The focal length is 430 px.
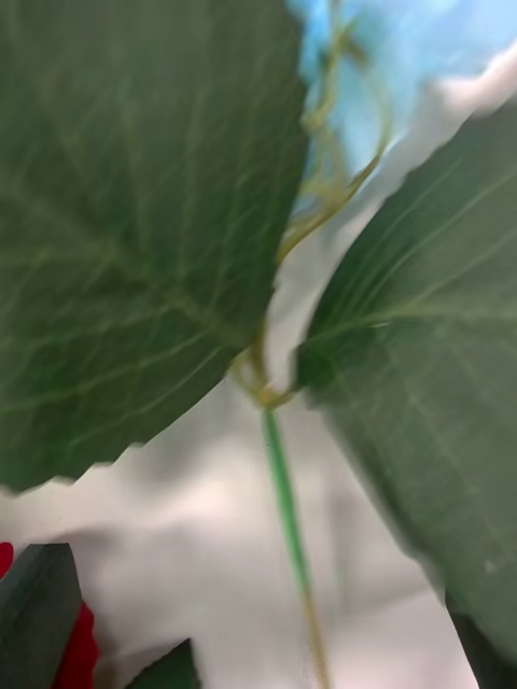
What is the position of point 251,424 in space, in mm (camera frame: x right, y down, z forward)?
(0, 22, 118)

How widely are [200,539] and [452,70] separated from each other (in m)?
0.15

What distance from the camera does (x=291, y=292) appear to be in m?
0.12

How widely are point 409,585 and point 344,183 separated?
107 millimetres

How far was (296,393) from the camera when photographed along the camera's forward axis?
0.12m

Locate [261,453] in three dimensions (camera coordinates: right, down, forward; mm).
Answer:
(2, 30, 117)

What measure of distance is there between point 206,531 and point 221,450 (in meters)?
0.02

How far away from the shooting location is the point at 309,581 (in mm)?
112

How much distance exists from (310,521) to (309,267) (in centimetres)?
6.9

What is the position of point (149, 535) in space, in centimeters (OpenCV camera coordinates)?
(-3.0, 5.5, 12.1)

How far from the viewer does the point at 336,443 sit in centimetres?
11.4

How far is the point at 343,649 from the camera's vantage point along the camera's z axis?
0.360ft

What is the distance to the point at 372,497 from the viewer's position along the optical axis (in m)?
0.11

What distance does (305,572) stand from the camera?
11.3 cm

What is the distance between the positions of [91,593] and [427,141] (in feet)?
0.53

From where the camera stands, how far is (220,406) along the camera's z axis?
0.12 metres

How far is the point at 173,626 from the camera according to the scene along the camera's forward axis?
11.8 centimetres

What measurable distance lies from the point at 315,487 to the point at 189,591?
47 mm
